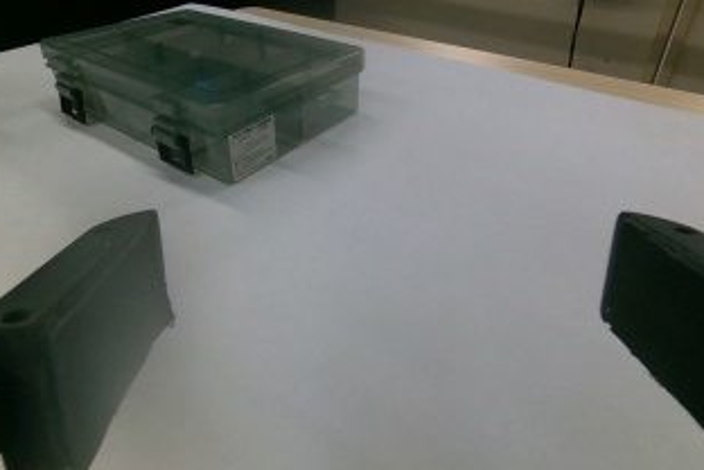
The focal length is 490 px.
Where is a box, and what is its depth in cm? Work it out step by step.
Position in the image: (170, 59)
Edges: (47, 60), (333, 123)
Span in the image = √((333 - 47)² + (123 - 60)²) = 293 px
Actual span ≈ 20.2 cm
Distance from the camera = focal length · actual span / span in the image = 490 · 20.2 / 293 = 33.8 cm
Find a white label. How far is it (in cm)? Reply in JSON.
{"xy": [253, 152], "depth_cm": 28.1}
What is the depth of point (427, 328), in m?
0.191
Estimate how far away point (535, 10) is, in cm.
138.1
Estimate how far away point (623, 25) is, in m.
1.282
